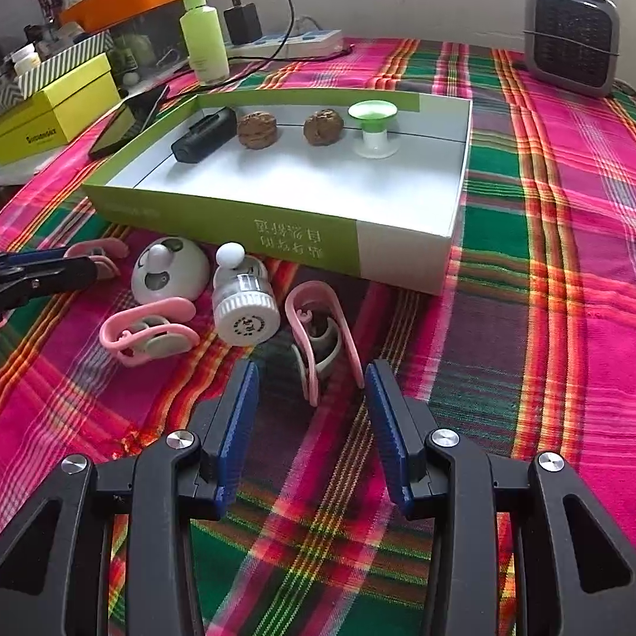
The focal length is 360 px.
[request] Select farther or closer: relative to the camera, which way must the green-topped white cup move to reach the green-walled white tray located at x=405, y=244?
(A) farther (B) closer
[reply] (B) closer
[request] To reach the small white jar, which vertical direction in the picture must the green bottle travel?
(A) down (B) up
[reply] (A) down
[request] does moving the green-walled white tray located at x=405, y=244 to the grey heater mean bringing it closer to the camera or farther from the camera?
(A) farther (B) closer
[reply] (A) farther
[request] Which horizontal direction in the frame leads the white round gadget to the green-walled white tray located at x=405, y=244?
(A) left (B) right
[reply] (B) right
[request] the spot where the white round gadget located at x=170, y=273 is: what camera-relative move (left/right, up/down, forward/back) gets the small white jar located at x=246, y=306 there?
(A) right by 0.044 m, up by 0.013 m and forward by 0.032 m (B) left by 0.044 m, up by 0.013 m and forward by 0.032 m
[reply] (B) left by 0.044 m, up by 0.013 m and forward by 0.032 m
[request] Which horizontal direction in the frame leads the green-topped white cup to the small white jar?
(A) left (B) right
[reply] (A) left
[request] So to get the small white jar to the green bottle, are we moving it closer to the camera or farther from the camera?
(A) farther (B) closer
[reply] (A) farther
